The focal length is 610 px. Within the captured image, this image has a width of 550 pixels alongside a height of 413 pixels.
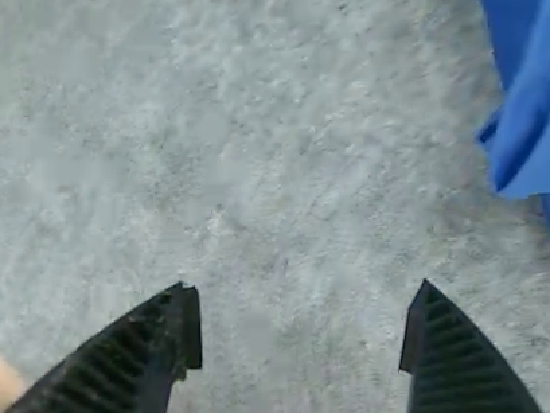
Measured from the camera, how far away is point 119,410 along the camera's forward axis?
0.306 feet

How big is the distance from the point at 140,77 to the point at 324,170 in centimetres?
6.4

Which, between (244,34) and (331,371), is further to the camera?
(331,371)

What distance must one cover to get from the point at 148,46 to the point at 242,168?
1.85 inches

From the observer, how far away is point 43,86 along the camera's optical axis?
18.2cm

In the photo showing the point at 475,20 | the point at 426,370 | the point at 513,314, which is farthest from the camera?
the point at 513,314

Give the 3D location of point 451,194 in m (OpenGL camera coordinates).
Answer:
(0.056, 0.004, -0.200)

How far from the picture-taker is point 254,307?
0.218m

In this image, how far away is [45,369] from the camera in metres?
0.227

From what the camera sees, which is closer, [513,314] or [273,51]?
[273,51]

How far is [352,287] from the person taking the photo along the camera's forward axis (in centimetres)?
21.5

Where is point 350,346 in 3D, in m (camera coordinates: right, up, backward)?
(0.028, -0.052, -0.226)

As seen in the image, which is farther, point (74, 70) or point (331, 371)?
point (331, 371)

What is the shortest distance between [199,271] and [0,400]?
99 millimetres

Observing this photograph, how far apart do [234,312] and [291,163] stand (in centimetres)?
6.1

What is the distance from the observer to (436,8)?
0.568ft

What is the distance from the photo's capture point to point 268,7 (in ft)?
0.570

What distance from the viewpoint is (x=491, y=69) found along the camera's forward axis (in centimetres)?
18.1

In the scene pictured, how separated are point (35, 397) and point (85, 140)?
11.1 centimetres

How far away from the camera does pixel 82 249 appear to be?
20.6cm

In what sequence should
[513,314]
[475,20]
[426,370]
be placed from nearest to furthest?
[426,370], [475,20], [513,314]

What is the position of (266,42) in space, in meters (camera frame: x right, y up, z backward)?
(-0.002, 0.047, -0.178)

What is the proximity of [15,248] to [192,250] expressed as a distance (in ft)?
0.200
